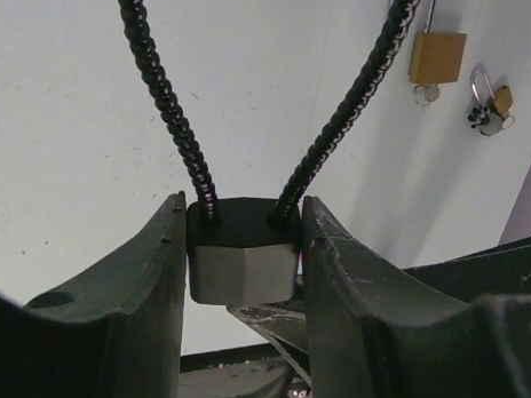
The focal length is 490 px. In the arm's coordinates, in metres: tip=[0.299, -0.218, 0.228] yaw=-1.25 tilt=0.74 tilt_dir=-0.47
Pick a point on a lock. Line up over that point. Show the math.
Lock: at (438, 46)
Going straight down, the gripper lands at: (250, 209)
Gap right in the image ≈ 0.345 m
Gap up in the image ≈ -0.015 m (measured parallel to the ground, though from here the point appears above the landing spot)
Image right, in the arm's axes = (cos(yaw), sin(yaw)) = (cos(-1.25), sin(-1.25)) = (0.315, -0.949)
Image up, in the arm's axes = (-sin(yaw), cos(yaw)) = (0.949, 0.315)
Move = gap right * image right + gap up * image up = 0.345 * (0.315, -0.949) + (-0.015) * (0.949, 0.315) = (0.094, -0.332) m
Target = tip + move = (0.299, -0.218) + (0.094, -0.332) = (0.393, -0.550) m
Distance to move = sqrt(0.094^2 + (-0.332)^2) = 0.345 m
Lined up before moving (within 0.02 m)? 0.345 >= 0.02, so no
